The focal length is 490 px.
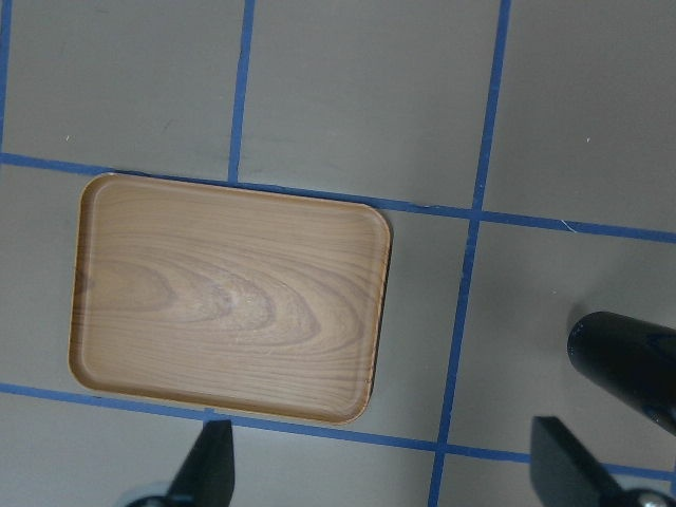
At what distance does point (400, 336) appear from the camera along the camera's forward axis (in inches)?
19.55

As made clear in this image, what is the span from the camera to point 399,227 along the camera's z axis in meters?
0.487

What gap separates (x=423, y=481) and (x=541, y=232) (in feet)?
0.927

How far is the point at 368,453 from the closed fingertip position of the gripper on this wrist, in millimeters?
380

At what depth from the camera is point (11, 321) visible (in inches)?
20.03

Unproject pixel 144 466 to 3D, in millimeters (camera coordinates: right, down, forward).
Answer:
(-211, 228, 519)

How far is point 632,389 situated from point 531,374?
0.139 m

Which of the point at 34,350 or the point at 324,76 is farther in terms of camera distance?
the point at 34,350

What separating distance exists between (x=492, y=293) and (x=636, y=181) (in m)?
0.175

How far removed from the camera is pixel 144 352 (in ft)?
1.660

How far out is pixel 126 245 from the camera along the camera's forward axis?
0.496m

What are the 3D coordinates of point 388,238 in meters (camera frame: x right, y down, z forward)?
(0.045, -0.014, 0.480)

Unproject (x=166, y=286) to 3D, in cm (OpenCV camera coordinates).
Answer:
(-18.0, 3.5, 49.9)

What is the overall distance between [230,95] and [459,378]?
36.5 cm

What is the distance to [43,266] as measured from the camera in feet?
1.648

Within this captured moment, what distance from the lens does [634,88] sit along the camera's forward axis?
1.530ft

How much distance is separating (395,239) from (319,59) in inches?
7.50

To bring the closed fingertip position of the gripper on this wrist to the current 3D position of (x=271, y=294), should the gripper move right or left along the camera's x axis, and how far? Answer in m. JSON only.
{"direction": "left", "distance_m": 0.084}

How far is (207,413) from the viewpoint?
51.1 centimetres

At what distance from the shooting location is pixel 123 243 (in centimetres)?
49.6

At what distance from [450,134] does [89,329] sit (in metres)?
0.417

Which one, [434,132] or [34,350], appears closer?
[434,132]

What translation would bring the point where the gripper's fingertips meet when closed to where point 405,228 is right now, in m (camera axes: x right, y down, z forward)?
(0.050, -0.082, 0.326)

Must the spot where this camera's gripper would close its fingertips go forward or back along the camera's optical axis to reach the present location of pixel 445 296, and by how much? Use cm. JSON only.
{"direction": "forward", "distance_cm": 33.1}

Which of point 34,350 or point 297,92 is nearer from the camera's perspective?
point 297,92
